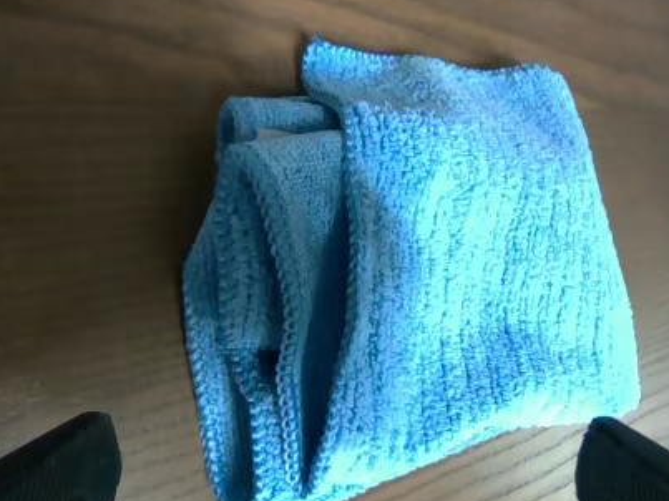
Distance, please: fingertips to the blue cloth near (410, 319).
2.0 inches.
